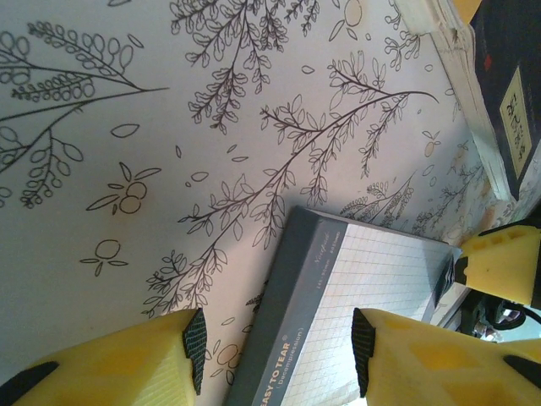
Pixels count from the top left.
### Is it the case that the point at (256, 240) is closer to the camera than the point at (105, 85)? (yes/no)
no

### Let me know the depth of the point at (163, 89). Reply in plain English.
Maybe 3.2 inches.

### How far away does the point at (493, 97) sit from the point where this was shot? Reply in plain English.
I'd say 6.9 inches.

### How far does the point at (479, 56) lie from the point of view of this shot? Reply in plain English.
About 5.9 inches.

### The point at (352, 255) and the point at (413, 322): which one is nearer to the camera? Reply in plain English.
The point at (413, 322) is nearer.

